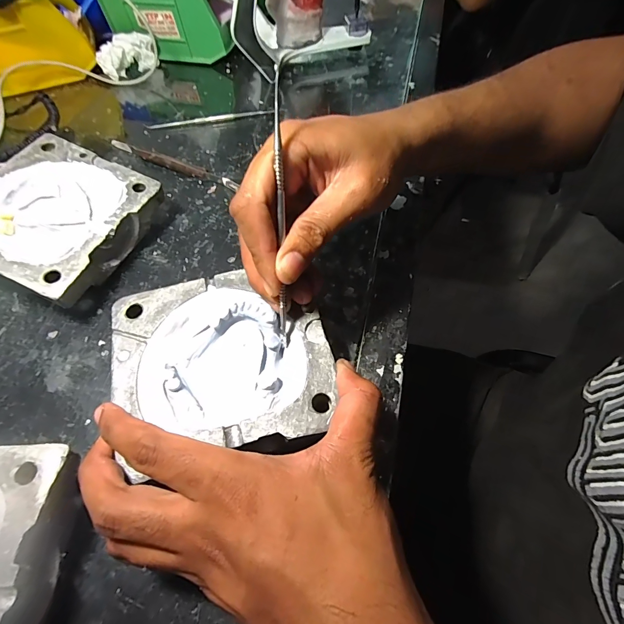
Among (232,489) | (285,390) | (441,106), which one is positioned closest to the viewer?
(232,489)

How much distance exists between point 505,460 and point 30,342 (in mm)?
409

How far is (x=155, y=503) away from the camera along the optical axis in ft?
0.486

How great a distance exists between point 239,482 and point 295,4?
50.8cm

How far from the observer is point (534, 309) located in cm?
118.3

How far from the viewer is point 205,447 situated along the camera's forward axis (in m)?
0.154

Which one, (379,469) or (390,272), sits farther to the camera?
(390,272)

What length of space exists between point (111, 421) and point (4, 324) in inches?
7.31

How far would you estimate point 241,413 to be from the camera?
0.186 m

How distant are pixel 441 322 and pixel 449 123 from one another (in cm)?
107.8

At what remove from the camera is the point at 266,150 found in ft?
0.563

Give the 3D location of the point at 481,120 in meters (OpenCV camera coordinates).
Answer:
(0.115, -0.129, 0.228)

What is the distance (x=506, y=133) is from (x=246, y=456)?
0.891ft

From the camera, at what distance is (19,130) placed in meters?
0.424

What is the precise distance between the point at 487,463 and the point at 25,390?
39.3cm

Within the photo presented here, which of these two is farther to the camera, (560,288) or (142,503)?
(560,288)

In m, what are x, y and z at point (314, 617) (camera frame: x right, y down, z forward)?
(0.001, 0.112, 0.125)

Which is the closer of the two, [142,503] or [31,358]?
[142,503]

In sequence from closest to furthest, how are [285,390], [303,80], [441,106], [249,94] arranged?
[285,390]
[441,106]
[303,80]
[249,94]

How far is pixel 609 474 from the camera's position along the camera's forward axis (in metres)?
0.188

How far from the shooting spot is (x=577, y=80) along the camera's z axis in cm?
24.4

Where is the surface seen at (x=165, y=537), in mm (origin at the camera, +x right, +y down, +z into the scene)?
(-63, 96, 145)

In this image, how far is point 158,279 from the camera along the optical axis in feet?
0.936
